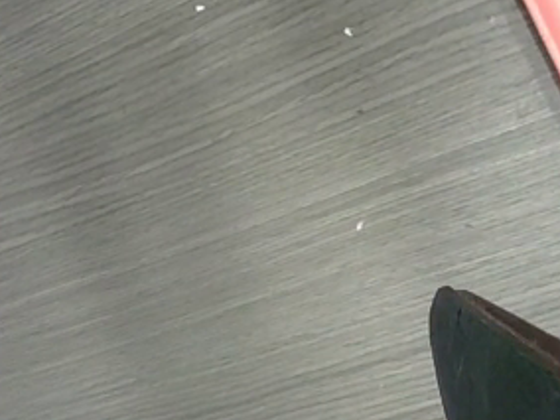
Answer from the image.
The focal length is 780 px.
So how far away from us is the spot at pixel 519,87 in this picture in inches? About 10.8 inches.
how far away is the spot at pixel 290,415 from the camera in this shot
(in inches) About 12.9 inches.
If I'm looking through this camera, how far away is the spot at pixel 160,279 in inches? About 12.6 inches.
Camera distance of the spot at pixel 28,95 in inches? About 12.1 inches.
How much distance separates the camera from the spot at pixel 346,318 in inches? About 12.2 inches.
